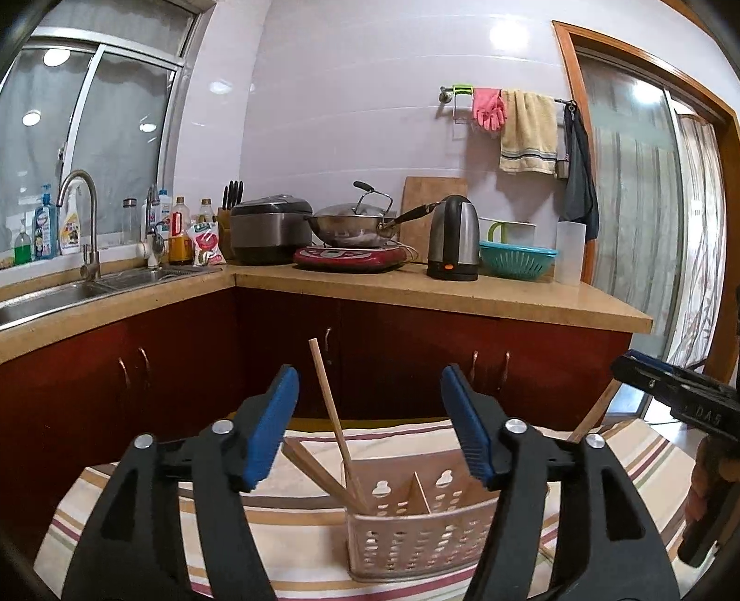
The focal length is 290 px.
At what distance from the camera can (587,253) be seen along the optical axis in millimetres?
889

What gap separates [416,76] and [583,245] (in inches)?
38.40

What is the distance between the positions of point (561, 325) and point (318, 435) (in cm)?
53.4

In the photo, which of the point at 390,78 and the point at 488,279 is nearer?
the point at 488,279

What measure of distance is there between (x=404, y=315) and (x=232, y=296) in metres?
0.511

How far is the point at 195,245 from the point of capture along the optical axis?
901 millimetres

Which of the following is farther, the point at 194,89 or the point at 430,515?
the point at 194,89

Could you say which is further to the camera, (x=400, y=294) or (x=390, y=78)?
(x=390, y=78)

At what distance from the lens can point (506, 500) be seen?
0.156 feet

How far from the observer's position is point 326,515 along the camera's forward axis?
266 millimetres

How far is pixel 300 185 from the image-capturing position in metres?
1.274

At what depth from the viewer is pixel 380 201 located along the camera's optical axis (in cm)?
81.8

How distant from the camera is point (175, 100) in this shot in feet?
3.029

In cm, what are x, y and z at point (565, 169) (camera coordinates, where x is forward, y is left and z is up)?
(81.2, -73.4, 49.2)

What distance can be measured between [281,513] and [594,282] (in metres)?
1.565

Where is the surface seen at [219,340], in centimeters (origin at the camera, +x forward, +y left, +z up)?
(74.8, 43.7, -11.7)

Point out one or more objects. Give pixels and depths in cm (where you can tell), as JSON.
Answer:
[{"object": "perforated beige utensil holder", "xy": [417, 534], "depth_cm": 15.3}, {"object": "kettle", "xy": [455, 240], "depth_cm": 70.5}, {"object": "sink", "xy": [68, 291]}]

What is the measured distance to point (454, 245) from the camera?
2.324ft
